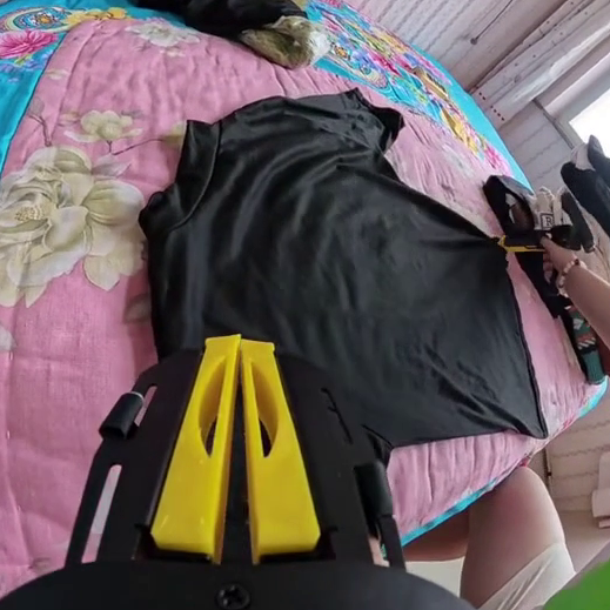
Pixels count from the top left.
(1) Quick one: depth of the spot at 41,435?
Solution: about 6.4 in
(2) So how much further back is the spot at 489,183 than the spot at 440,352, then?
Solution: about 17.8 in
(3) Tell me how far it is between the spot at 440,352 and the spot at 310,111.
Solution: about 17.1 in
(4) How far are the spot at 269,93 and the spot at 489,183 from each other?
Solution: about 27.7 in
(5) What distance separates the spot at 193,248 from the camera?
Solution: about 11.2 in
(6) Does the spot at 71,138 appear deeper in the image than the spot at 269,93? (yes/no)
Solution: no
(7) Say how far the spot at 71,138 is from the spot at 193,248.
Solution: about 8.2 in
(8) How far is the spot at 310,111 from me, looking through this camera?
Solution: about 20.5 in
